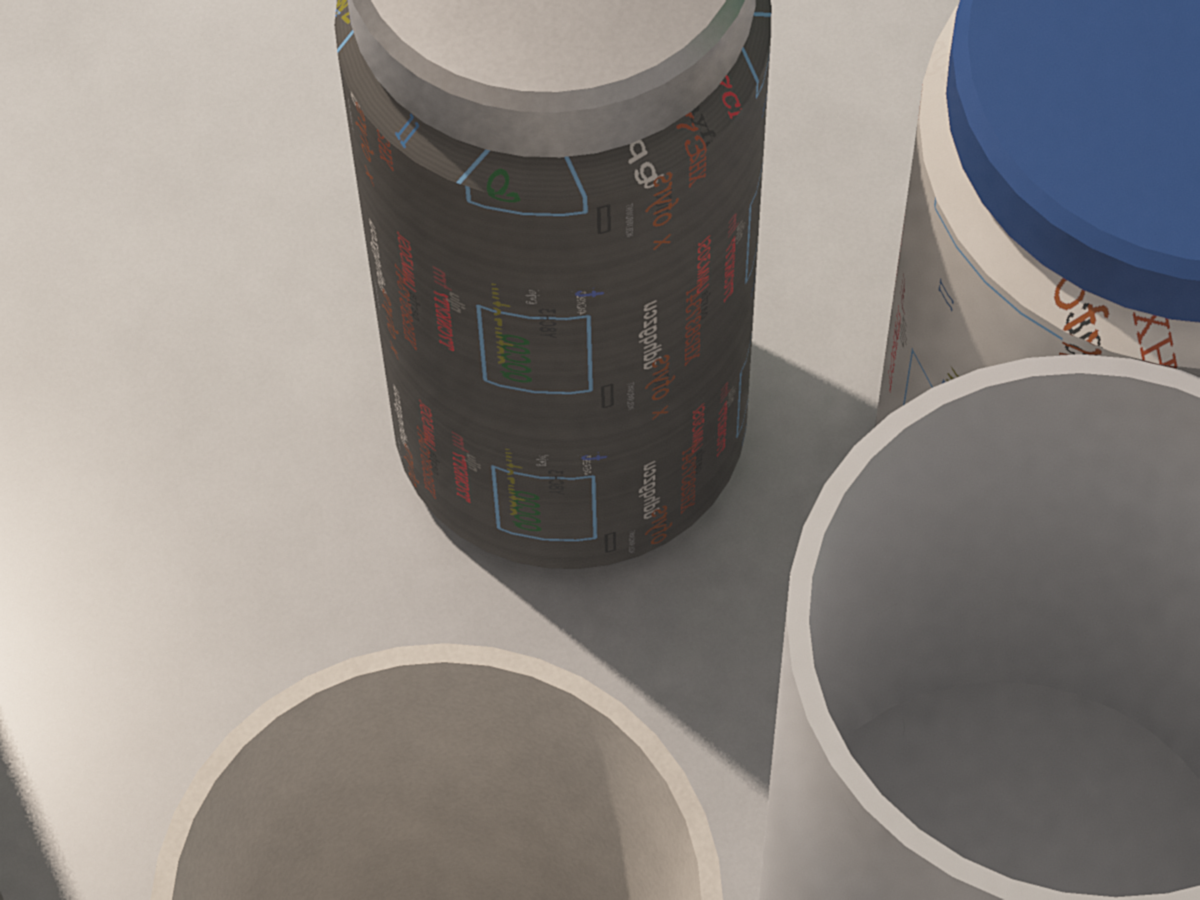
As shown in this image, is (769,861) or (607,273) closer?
(607,273)

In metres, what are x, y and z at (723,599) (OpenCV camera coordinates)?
(0.022, 0.026, 0.542)

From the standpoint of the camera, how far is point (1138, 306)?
1.413 ft

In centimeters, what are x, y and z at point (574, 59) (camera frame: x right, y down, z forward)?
(-0.3, -5.3, 42.0)

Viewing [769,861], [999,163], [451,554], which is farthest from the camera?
[451,554]

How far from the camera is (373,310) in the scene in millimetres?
571

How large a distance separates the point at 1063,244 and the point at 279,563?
0.18m

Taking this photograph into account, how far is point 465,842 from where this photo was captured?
0.49 meters

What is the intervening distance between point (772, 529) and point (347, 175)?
0.359ft

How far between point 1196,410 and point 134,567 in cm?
20.2

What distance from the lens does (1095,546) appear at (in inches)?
18.91

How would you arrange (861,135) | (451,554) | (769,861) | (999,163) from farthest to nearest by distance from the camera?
1. (861,135)
2. (451,554)
3. (769,861)
4. (999,163)

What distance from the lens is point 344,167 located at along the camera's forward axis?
23.06 inches

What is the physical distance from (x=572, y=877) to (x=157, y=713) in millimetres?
88

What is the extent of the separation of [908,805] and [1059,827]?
25mm

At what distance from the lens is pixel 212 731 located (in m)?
0.53

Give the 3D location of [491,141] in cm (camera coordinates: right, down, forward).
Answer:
(-1.5, -4.3, 42.7)

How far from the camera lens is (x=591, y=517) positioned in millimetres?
522

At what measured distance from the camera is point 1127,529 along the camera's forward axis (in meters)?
0.47

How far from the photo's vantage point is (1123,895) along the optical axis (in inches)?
20.12

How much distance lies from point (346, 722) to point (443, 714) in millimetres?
15

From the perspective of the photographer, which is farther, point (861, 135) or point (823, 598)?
point (861, 135)
